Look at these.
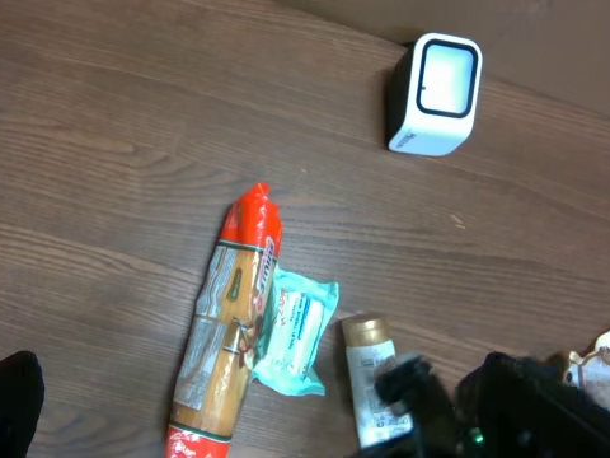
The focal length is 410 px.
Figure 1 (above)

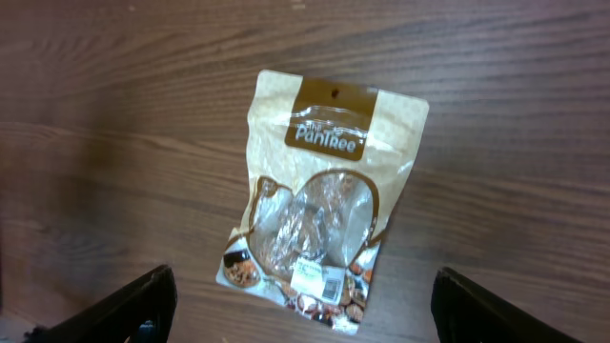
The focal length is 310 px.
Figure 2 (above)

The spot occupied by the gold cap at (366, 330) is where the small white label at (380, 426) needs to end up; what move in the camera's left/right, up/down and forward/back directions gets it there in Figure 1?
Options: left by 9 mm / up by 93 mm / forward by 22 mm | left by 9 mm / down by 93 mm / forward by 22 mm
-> left by 9 mm / up by 93 mm / forward by 22 mm
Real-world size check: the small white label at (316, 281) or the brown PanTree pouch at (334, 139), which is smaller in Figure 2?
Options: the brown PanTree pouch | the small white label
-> the small white label
